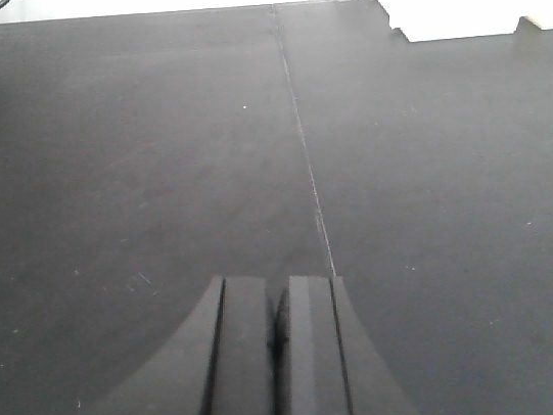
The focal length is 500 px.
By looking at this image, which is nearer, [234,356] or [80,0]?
[234,356]

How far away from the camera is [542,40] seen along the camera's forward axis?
22.78 inches

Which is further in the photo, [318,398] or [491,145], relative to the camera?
[491,145]

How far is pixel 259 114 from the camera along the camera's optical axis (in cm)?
48.0

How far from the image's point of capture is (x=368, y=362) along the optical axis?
3.40 inches

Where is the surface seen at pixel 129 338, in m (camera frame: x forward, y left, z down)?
(0.279, 0.080, 0.071)

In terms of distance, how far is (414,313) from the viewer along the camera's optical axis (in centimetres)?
28.2

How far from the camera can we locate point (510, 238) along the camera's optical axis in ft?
1.068

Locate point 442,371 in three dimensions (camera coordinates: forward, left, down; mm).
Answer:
(253, -81, 80)

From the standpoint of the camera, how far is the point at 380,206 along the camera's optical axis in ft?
1.173

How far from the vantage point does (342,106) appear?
48.2 centimetres

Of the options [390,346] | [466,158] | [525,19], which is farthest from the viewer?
[525,19]

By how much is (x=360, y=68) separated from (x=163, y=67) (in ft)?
0.747

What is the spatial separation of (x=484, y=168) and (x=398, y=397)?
13.64 inches

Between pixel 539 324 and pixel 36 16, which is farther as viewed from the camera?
pixel 36 16

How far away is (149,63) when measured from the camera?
595 mm

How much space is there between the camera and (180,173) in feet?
1.338

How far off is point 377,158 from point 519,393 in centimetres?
20.9

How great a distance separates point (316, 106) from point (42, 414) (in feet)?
1.127

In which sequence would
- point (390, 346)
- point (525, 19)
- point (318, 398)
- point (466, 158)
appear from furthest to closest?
point (525, 19) > point (466, 158) > point (390, 346) > point (318, 398)

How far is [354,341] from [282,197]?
0.283 m

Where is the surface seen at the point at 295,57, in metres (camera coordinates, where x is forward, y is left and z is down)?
(0.590, -0.023, -0.177)

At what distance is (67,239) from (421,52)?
431 mm
